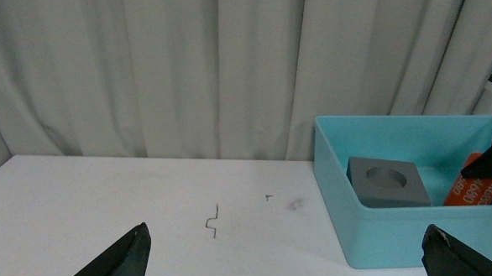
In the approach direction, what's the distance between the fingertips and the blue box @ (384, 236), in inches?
8.0 inches.
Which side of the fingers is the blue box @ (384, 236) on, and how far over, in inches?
Right: 5.6 inches.
